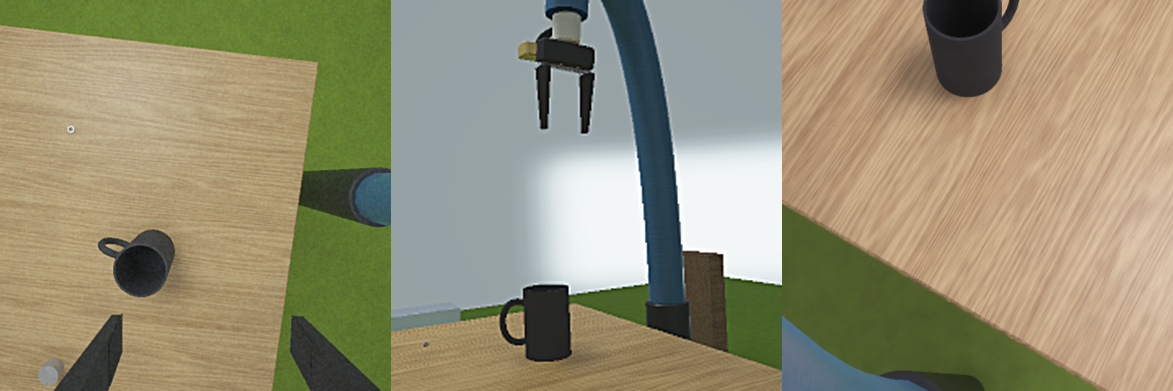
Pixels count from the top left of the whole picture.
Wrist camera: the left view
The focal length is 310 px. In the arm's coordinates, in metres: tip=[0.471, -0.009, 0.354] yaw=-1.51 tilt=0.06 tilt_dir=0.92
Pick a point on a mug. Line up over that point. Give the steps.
Mug: pixel (141, 262)
Where the gripper would land: (203, 221)
Error right in the picture ≈ -0.097 m
Error up in the picture ≈ -0.065 m
Picture right, in the arm's axes = (cos(yaw), sin(yaw)) = (cos(-1.51), sin(-1.51)) = (0.061, -0.998)
Picture up, in the arm's axes = (-sin(yaw), cos(yaw)) = (0.998, 0.061)
Move = error right × picture right + error up × picture up = -0.097 × (0.061, -0.998) + (-0.065) × (0.998, 0.061) = (-0.071, 0.093) m
Goal = tip + move = (0.471, -0.009) + (-0.071, 0.093) = (0.400, 0.084) m
Length of the move = √((-0.071)² + 0.093²) = 0.117 m
Lined up already (within 0.02 m)? 0.117 ≥ 0.02, so no
